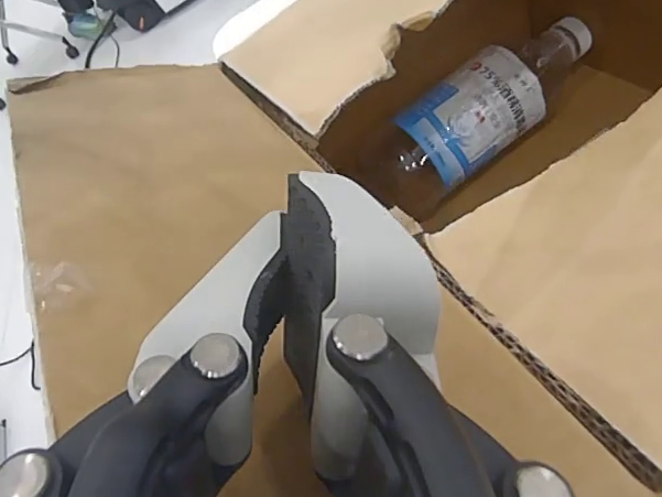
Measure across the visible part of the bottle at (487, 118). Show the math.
Actual span: about 6.4 cm
Opposite edges: (451, 74), (509, 145)
Span in pixels = sqrt((509 - 451)^2 + (145 - 74)^2) = 92 px
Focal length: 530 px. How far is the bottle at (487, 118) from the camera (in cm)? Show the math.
Distance from the camera = focal length * actual span / span in pixels = 530 * 6.4 / 92 = 36.9 cm
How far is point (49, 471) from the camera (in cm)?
6.8
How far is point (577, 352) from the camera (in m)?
0.150
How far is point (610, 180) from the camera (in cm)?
18.4
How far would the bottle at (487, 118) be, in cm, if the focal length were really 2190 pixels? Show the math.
Distance from the camera = focal length * actual span / span in pixels = 2190 * 6.4 / 92 = 152.3 cm
